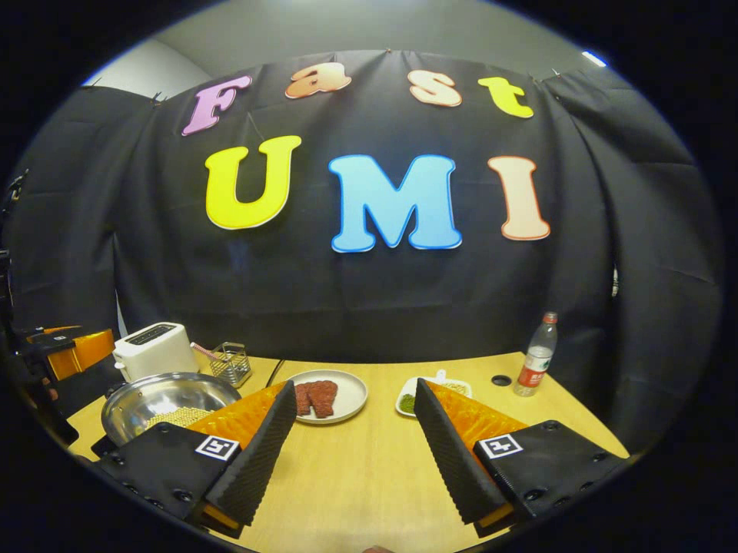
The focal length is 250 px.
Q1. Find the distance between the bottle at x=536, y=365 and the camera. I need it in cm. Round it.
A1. About 42 centimetres.

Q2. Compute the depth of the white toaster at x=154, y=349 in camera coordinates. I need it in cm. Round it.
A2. About 38 centimetres.

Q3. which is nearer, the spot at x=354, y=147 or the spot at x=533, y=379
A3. The spot at x=533, y=379.

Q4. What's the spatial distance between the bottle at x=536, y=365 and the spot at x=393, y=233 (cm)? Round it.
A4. About 52 centimetres.

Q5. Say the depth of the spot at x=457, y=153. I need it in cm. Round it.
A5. About 63 centimetres.

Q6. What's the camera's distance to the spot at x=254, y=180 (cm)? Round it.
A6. About 65 centimetres.

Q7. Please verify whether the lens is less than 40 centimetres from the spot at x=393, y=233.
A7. No.

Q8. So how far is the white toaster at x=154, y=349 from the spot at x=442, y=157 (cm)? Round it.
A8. About 95 centimetres.

